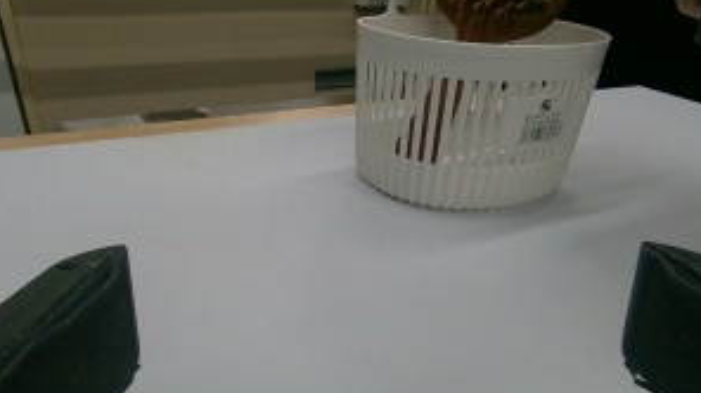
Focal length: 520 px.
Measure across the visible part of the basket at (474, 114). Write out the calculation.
True size ≈ 14.8 cm
Edges: (357, 53), (574, 147)
Apparent size = √((574 − 357)² + (147 − 53)²) = 236 px
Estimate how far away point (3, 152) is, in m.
0.38
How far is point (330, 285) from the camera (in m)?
0.25
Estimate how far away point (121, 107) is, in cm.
137.7
